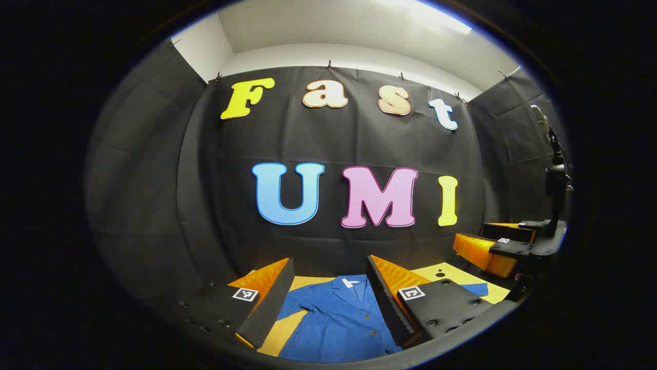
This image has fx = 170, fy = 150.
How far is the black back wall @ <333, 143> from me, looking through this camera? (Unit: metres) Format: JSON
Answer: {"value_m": 0.790}
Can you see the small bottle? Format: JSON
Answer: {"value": false}
